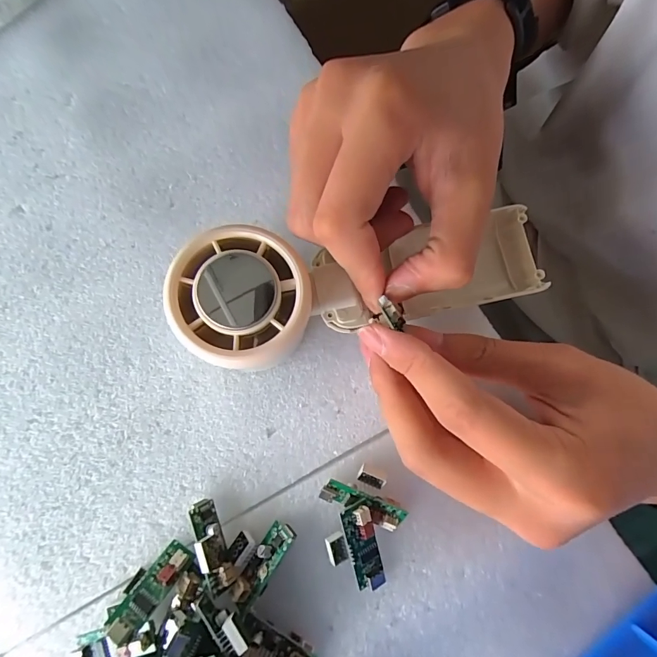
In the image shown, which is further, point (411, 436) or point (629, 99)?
point (629, 99)

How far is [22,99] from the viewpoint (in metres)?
0.23

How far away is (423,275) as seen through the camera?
15.5 centimetres

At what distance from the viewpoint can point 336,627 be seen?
0.18 m

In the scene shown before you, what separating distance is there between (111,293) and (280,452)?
0.12m

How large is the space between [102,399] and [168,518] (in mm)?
66

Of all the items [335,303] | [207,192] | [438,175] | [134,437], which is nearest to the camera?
[438,175]

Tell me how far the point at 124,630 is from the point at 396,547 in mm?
117

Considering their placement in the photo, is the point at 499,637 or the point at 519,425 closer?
the point at 519,425

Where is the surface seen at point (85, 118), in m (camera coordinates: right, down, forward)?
(-0.139, -0.120, 0.228)

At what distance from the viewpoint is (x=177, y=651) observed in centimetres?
15.7

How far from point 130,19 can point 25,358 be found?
210mm

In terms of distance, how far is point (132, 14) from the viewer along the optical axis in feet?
0.80

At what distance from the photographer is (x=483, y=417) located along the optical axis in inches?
5.29

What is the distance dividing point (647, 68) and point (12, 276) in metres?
0.35

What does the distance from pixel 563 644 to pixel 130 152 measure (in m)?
0.33

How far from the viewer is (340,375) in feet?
0.65

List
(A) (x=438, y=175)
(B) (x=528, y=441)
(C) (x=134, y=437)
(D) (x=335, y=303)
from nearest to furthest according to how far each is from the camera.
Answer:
(B) (x=528, y=441) < (A) (x=438, y=175) < (D) (x=335, y=303) < (C) (x=134, y=437)

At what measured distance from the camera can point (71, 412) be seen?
0.20m

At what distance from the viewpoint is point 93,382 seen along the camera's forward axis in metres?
0.20

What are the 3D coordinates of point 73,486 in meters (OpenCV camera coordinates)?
(-0.123, 0.076, 0.193)

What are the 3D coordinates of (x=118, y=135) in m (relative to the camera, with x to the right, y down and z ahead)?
(-0.119, -0.109, 0.227)
